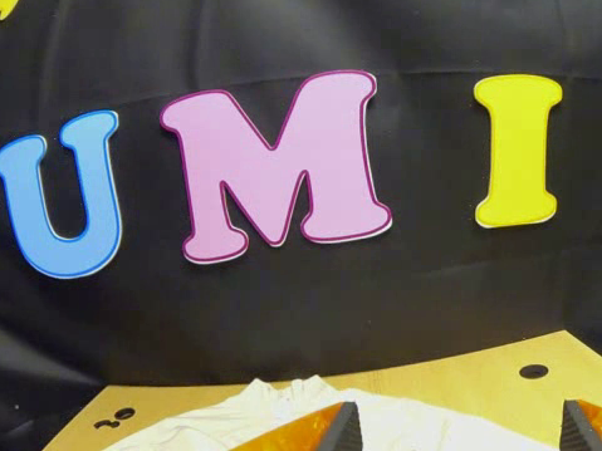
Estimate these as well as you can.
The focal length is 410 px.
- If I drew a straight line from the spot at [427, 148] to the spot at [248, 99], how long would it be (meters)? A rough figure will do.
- around 0.32 meters
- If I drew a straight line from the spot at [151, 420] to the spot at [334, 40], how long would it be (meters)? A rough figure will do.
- around 0.88 meters
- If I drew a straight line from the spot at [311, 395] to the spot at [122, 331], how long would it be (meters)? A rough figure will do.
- around 0.43 meters
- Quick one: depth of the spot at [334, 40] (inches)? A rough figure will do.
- around 24 inches
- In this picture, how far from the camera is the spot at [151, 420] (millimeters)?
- around 711 millimeters
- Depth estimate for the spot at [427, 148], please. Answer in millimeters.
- around 634 millimeters
